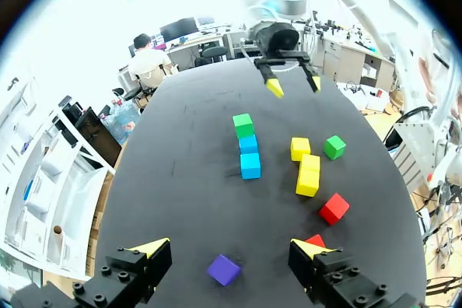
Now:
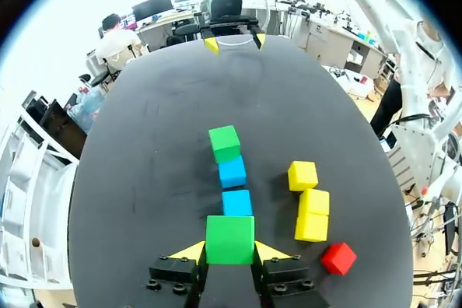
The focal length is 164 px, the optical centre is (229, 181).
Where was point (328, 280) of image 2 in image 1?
[328, 231]
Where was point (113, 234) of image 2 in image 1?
[151, 192]
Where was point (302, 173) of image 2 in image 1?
[298, 144]
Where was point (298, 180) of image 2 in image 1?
[295, 149]
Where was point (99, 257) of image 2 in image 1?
[133, 211]
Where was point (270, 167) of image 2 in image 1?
[278, 146]
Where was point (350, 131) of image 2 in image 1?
[346, 124]
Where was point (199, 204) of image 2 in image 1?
[224, 168]
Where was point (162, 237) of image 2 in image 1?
[193, 191]
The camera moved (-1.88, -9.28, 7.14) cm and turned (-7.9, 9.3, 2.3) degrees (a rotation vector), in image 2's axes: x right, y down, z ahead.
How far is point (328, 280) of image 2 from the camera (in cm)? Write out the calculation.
In image 1: (328, 231)
Lens distortion: too large to triangulate
Depth ≈ 16.1 cm
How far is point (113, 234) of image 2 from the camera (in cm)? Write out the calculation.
In image 1: (151, 192)
Lens distortion: too large to triangulate
Depth ≈ 19.8 cm
